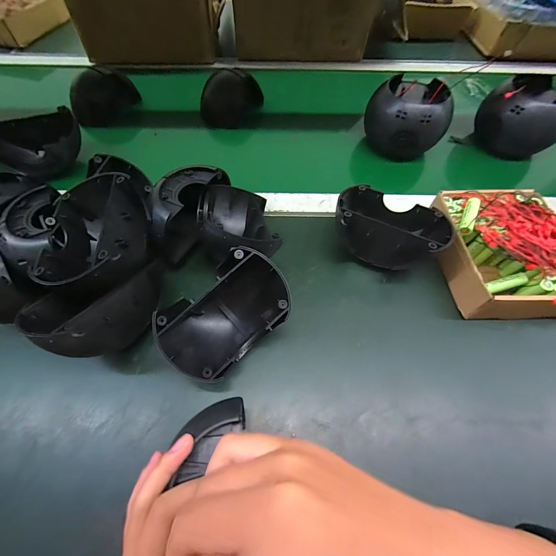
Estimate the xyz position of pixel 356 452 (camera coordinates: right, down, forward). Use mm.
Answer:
(75, 168, 276)

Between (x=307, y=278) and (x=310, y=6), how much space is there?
611 mm

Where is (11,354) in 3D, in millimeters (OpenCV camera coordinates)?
(-291, 83, 296)

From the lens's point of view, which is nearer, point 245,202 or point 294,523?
point 294,523

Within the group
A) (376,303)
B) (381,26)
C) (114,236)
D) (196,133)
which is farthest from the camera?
(381,26)

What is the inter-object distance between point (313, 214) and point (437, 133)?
249 mm

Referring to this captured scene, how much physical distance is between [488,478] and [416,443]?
0.07m

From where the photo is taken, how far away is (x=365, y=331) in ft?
1.12

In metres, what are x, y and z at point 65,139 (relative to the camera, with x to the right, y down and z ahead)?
(-0.310, -0.200, 0.402)

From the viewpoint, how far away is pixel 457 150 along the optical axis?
1.957ft

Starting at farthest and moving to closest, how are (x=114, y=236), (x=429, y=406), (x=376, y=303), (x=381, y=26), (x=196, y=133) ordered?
(x=381, y=26) → (x=196, y=133) → (x=376, y=303) → (x=429, y=406) → (x=114, y=236)

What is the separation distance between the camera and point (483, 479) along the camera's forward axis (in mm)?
276

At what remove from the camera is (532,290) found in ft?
1.11

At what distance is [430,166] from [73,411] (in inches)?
28.88

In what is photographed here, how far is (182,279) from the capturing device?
1.211ft

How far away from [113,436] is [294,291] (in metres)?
0.25

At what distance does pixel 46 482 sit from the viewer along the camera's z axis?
244 mm

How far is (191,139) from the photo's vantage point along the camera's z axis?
541mm

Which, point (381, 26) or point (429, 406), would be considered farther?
point (381, 26)

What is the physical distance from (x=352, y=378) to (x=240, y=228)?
23.6 centimetres

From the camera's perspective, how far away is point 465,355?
0.33m

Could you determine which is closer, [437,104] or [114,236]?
[114,236]

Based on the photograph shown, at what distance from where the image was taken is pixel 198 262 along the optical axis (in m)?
0.37
